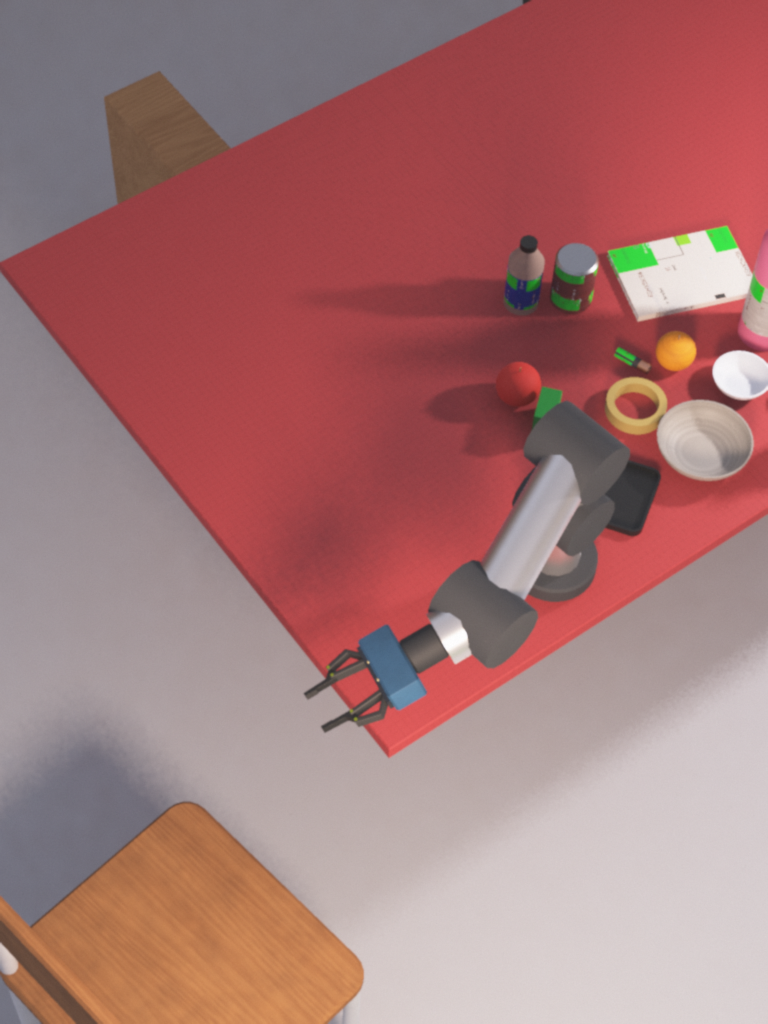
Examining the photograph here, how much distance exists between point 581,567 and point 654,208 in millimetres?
819

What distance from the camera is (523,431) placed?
3.234 m

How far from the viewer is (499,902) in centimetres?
359.0

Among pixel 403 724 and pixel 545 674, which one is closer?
pixel 403 724

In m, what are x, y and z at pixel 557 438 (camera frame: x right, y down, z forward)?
(0.251, -0.106, 2.799)

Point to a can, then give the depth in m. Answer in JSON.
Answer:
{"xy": [573, 278], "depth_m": 3.295}

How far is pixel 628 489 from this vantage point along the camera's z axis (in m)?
3.170

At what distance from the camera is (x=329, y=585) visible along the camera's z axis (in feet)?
10.027

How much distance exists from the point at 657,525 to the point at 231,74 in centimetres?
214.5

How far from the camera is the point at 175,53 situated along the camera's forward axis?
4817 mm

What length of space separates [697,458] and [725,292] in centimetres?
36.2

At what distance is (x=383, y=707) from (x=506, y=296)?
95.1 centimetres

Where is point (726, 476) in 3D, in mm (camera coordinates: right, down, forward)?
(558, -58, 3147)

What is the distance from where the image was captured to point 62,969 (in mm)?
2618

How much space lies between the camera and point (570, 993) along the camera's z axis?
3497mm

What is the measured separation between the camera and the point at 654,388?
3262 millimetres

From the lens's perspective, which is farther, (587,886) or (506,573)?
(587,886)

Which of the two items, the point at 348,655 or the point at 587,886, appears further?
the point at 587,886

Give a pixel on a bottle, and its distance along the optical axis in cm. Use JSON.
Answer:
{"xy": [524, 277], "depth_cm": 329.0}
